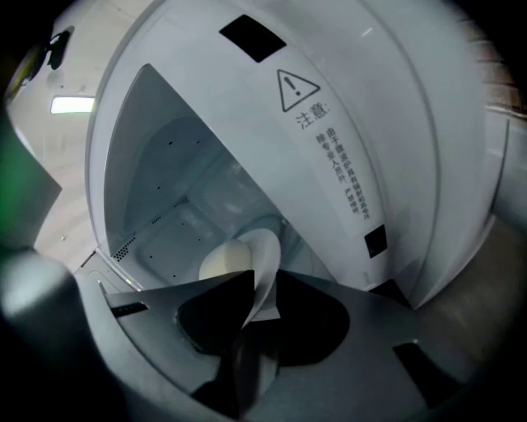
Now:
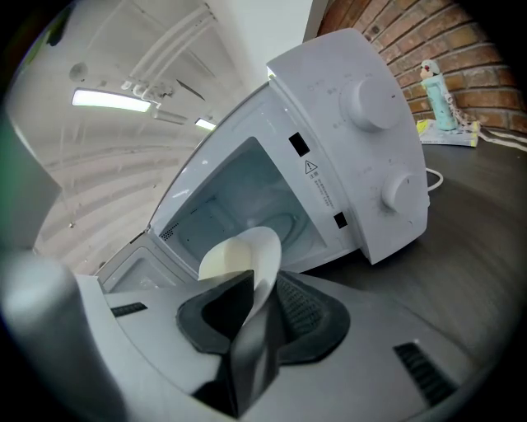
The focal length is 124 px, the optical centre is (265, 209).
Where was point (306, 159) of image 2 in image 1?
[279, 67]
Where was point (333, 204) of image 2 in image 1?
[369, 208]
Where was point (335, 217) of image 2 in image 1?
[367, 236]
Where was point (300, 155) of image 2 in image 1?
[260, 59]
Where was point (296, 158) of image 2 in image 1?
[246, 70]
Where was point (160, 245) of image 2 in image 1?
[114, 267]
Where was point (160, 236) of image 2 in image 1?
[113, 256]
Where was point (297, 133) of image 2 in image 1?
[243, 17]
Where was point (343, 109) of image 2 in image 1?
out of view
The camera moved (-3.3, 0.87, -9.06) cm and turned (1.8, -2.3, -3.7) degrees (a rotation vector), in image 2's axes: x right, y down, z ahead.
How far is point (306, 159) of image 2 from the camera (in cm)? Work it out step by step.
Same point in image 1: (279, 67)
Lens distortion: too large to triangulate
Depth by eye: about 11.7 cm
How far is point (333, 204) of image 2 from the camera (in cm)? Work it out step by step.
Same point in image 1: (369, 208)
Lens distortion: too large to triangulate
Depth by eye: about 13.2 cm
